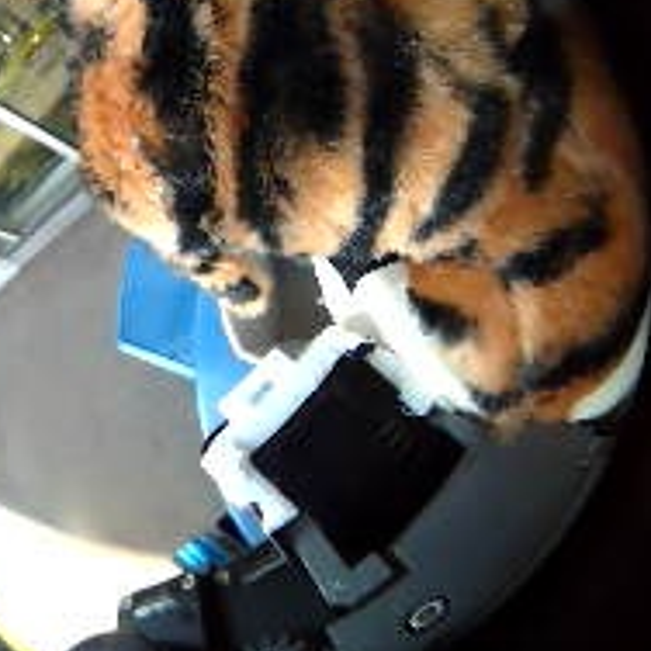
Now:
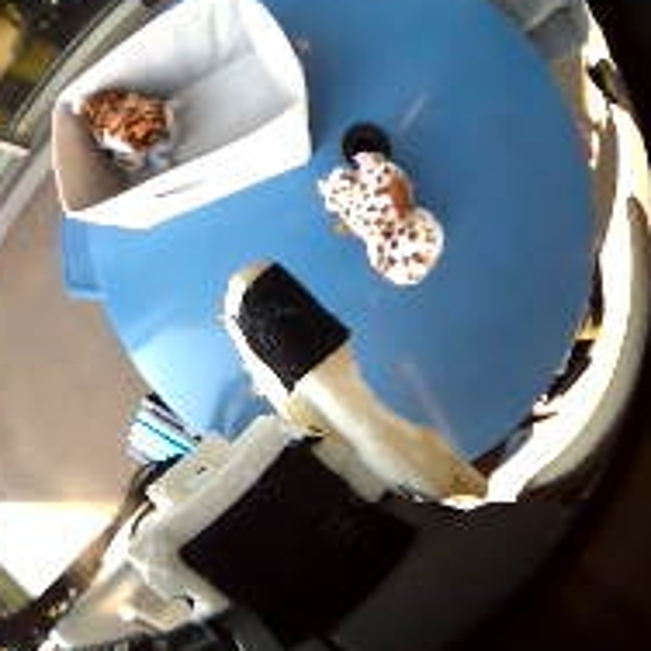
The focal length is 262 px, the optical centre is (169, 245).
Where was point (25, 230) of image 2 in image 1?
[73, 243]
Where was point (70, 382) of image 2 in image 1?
[85, 416]
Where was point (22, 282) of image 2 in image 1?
[57, 296]
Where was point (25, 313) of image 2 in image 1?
[53, 329]
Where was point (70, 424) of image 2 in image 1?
[73, 455]
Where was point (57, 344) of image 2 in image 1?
[79, 373]
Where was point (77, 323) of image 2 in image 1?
[108, 359]
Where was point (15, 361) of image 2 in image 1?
[29, 373]
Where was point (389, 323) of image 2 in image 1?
out of view
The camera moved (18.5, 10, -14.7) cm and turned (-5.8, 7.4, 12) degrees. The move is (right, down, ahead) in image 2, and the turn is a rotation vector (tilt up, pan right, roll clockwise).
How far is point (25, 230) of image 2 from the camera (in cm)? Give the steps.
Same point in image 1: (73, 243)
Lens distortion: too large to triangulate
Depth: about 201.4 cm
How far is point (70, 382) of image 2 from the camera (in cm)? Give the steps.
Same point in image 1: (85, 416)
Lens distortion: too large to triangulate
Depth: about 166.1 cm
